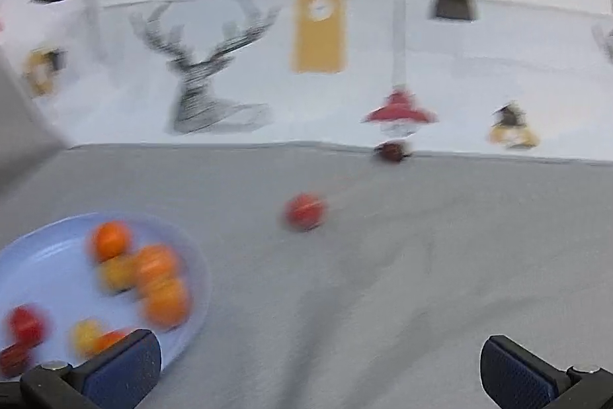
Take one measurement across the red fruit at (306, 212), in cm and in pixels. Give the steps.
Physical size ~ 3.7 cm
Opposite edges: (283, 212), (325, 212)
Size in pixels = 325 - 283 = 42 px
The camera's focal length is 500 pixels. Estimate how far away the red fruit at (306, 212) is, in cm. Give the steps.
Depth = focal length * physical size / size in pixels = 500 * 3.7 / 42 = 44.0 cm
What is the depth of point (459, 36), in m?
0.567
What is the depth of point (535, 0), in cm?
55.0
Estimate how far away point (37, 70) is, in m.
0.499
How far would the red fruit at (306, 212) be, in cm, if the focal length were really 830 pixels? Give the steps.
Depth = focal length * physical size / size in pixels = 830 * 3.7 / 42 = 73.1 cm
